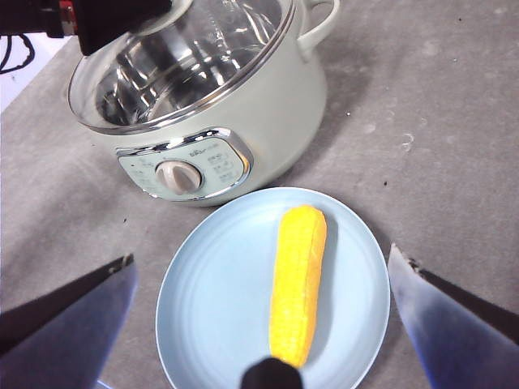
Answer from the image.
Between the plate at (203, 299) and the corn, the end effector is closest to the corn.
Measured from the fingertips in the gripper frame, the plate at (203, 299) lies 5.8 cm left, 14.1 cm down and 16.5 cm forward.
